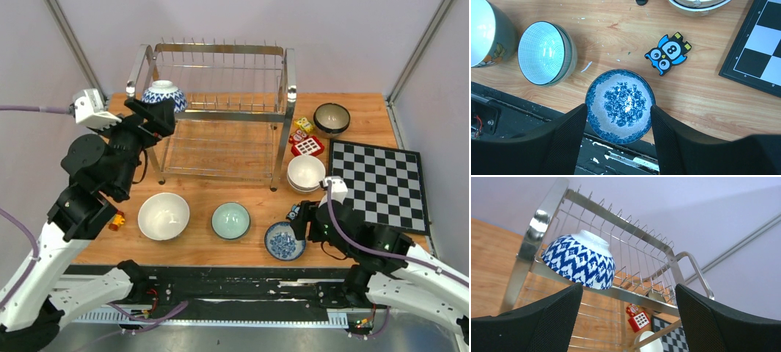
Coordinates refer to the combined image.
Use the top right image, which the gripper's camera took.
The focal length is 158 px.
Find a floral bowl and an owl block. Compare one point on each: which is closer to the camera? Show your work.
Floral bowl: pixel (620, 106), depth ~ 29.6 cm
Owl block: pixel (667, 53), depth ~ 26.6 cm
Depths: 26.6 < 29.6
Closer: owl block
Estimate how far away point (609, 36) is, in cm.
31.8
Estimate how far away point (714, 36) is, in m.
0.261
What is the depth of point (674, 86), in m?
0.279
